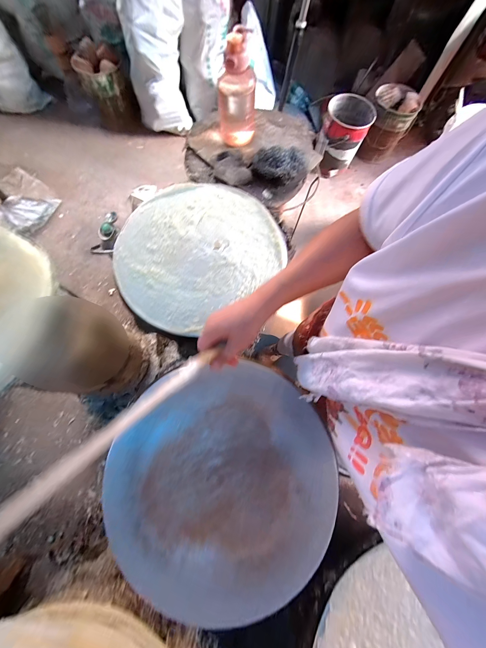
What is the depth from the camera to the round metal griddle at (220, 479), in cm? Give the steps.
Edge pixels: (225, 366), (225, 629)
True size across the line of sight ≈ 41.8 cm
Size in the image = 629 - 366 = 263 px
Focal length ≈ 240 px
Distance from the camera = focal length * true size / size in the image = 240 * 41.8 / 263 = 38.1 cm
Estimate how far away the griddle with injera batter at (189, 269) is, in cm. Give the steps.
Edge pixels: (126, 305), (258, 200)
True size across the line of sight ≈ 37.6 cm
Size in the image = sqrt((258 - 126)^2 + (305 - 200)^2) = 169 px
Distance from the camera = focal length * true size / size in the image = 240 * 37.6 / 169 = 53.4 cm
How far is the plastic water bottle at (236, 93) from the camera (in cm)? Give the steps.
Edge pixels: (238, 25), (235, 147)
True size across the line of sight ≈ 35.2 cm
Size in the image = sqrt((238 - 235)^2 + (147 - 25)^2) = 122 px
Distance from the camera = focal length * true size / size in the image = 240 * 35.2 / 122 = 69.2 cm
